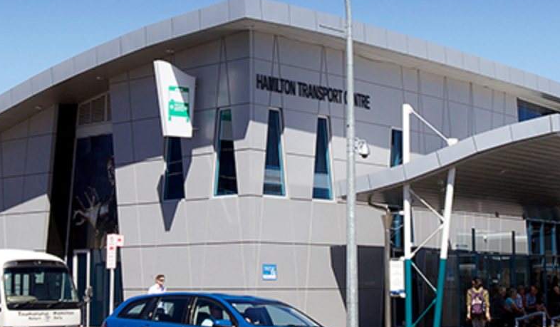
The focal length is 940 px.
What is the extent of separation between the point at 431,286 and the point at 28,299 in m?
12.0

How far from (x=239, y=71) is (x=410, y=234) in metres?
6.86

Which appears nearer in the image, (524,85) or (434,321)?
(434,321)

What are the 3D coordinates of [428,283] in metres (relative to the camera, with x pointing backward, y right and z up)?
(-28.46, 4.54, -3.68)

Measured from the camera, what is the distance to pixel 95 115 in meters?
33.6

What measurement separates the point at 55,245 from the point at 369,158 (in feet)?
40.3

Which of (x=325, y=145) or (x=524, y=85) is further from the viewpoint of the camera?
(x=524, y=85)

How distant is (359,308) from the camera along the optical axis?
98.6 feet

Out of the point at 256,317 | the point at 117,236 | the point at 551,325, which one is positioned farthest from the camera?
the point at 551,325

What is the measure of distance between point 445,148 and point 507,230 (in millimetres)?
16350

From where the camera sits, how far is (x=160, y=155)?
96.1ft

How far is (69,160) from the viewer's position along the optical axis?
3446 centimetres

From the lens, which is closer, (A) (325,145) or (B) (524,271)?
(A) (325,145)

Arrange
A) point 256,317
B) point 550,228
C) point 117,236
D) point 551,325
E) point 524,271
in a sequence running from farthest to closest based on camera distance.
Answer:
1. point 550,228
2. point 524,271
3. point 551,325
4. point 117,236
5. point 256,317

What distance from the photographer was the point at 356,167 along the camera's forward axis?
2966 centimetres

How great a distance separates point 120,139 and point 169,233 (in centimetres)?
375

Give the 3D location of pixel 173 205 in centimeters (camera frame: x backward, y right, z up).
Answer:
(-2875, -322, -128)

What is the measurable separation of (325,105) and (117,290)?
1014cm

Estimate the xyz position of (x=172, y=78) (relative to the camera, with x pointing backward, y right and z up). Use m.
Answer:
(-27.76, -3.14, 2.47)

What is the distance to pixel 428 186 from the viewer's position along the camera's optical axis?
28.0 m

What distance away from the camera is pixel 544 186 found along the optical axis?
31328 mm

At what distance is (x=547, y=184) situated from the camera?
30.9 m

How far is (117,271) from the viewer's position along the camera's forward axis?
33.1 meters
